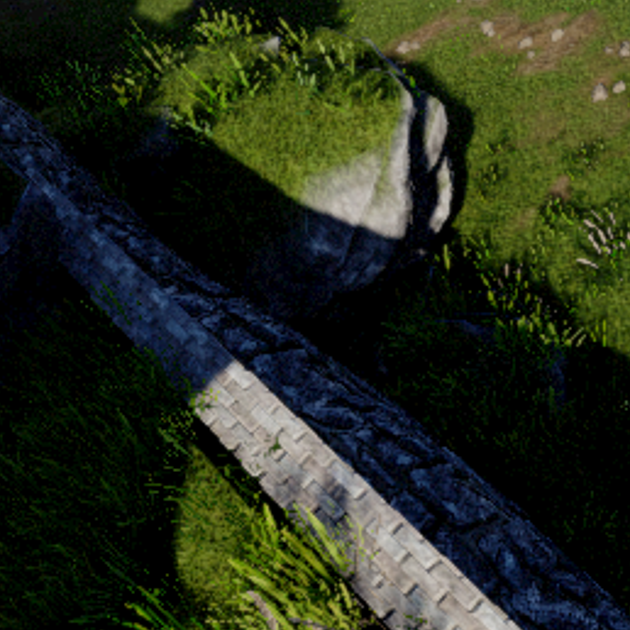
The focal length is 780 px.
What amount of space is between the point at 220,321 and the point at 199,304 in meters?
0.40

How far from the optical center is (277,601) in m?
4.90

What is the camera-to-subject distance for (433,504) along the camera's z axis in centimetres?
594

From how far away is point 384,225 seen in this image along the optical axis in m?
10.4

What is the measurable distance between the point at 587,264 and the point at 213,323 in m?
6.12

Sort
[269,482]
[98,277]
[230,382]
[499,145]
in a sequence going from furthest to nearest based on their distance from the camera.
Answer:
[499,145] → [98,277] → [230,382] → [269,482]

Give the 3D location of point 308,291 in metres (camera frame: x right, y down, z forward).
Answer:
(0.00, -0.27, 10.67)

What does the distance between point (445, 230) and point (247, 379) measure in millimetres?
8159

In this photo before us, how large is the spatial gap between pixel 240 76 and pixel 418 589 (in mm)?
9246

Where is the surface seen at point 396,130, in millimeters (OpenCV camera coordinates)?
(1158, -2409, 10593)

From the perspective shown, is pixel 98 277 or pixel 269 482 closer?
pixel 269 482

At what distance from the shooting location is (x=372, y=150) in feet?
34.4

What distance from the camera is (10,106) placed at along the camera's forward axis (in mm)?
11815

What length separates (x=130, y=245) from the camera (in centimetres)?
975

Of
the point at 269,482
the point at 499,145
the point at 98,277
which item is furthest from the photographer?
the point at 499,145

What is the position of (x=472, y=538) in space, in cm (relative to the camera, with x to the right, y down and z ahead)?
(117, 166, 557)

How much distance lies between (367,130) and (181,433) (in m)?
5.75

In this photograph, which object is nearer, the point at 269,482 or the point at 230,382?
the point at 269,482

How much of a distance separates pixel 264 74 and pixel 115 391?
6.61 metres

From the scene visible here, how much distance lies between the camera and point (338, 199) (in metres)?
10.3

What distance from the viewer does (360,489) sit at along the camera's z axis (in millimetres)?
5010

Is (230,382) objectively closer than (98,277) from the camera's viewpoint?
Yes

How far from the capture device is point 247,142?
1135cm
